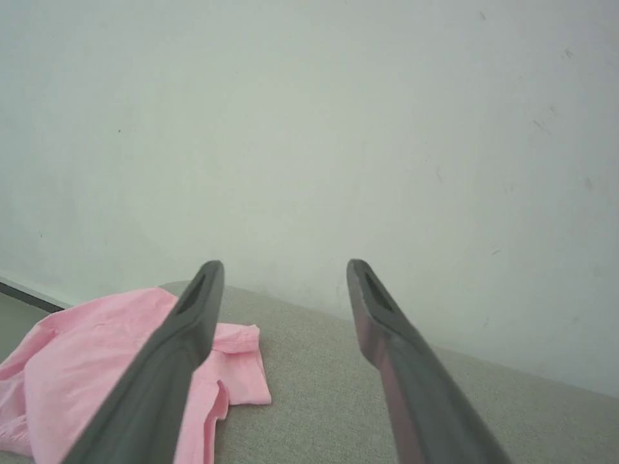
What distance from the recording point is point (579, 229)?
1.560 feet

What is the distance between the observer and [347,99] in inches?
20.80

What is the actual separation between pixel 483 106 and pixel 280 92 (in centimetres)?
32.3

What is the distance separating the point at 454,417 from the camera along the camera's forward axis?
0.057 meters

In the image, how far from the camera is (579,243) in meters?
0.480

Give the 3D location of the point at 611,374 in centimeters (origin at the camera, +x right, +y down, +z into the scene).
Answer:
(51.1, 24.0, 51.2)

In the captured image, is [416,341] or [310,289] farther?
[310,289]

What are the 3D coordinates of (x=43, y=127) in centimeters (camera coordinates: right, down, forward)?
(-66.2, -26.1, 75.3)

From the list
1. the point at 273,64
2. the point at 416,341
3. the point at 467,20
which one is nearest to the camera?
the point at 416,341

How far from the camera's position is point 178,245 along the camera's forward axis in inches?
28.62

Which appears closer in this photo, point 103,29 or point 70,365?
point 70,365

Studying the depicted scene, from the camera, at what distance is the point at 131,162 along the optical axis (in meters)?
0.700

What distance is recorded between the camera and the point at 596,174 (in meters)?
0.452

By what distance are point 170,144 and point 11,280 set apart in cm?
88.0

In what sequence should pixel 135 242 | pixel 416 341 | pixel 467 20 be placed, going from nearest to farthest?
pixel 416 341, pixel 467 20, pixel 135 242

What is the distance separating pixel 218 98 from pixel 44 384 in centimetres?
51.7

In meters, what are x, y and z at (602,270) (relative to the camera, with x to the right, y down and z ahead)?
(0.452, 0.060, 0.481)

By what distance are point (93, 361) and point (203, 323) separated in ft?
0.968

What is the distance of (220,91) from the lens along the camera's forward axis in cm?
59.1

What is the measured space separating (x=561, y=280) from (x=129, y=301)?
63.0cm

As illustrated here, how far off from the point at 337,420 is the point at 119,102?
732 millimetres

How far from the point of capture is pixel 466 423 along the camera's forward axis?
2.18 inches

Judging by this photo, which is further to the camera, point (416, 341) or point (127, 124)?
point (127, 124)
